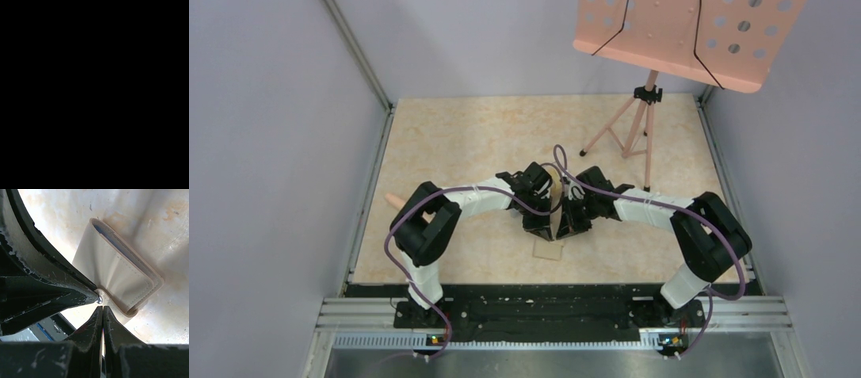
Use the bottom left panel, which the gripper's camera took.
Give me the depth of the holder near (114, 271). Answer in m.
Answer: 0.139 m, roughly.
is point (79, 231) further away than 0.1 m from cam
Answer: yes
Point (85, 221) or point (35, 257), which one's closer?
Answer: Point (35, 257), by the look of it.
